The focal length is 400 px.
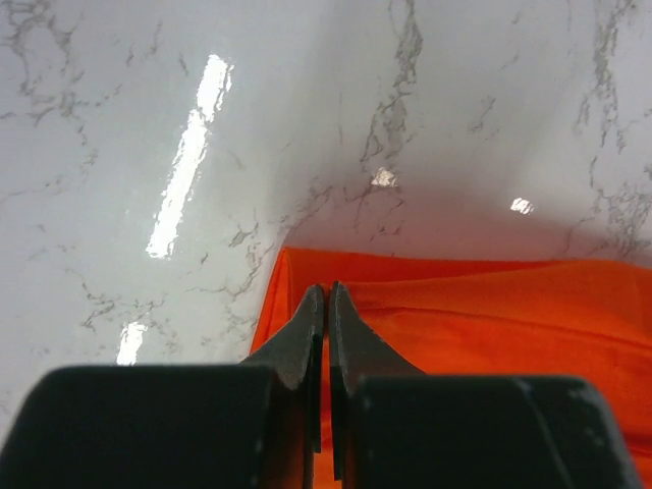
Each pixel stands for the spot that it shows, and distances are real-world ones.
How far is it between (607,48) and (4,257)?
1.009 ft

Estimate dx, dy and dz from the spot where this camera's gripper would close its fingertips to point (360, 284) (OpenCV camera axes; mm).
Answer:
(17, 2, 60)

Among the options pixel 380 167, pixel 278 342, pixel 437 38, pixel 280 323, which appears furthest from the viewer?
pixel 280 323

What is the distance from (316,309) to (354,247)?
102mm

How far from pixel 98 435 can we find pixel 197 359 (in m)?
0.222

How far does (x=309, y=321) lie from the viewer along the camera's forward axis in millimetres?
105

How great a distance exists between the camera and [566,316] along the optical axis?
0.240 metres

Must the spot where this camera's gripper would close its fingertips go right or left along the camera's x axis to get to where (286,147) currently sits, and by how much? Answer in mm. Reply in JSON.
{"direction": "left", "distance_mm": 19}

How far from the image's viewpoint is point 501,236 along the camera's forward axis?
0.732ft

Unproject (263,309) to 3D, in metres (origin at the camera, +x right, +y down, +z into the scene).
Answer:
(-0.038, 0.035, 0.224)

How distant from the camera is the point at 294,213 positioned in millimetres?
203

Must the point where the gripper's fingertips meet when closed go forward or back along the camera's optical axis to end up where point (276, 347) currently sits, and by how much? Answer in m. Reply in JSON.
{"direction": "back", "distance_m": 0.061}

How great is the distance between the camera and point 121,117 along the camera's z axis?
6.84 inches

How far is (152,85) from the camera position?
0.556 ft

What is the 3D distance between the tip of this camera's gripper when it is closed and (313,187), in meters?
0.068

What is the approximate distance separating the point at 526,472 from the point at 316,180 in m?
0.176

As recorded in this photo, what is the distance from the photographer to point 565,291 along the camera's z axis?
0.233 meters

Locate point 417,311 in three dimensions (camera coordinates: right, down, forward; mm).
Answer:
(48, 36, 222)

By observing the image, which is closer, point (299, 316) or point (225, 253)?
point (299, 316)

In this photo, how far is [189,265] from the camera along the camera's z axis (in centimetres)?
20.9

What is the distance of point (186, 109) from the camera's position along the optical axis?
0.175 meters

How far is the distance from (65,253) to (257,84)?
128 millimetres

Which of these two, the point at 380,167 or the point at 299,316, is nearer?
the point at 299,316

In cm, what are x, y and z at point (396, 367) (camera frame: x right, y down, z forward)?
(1.3, 2.3, 7.7)

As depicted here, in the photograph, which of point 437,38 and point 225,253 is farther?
point 225,253

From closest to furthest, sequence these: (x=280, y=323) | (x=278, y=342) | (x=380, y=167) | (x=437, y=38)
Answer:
(x=278, y=342), (x=437, y=38), (x=380, y=167), (x=280, y=323)

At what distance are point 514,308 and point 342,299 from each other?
14.9cm
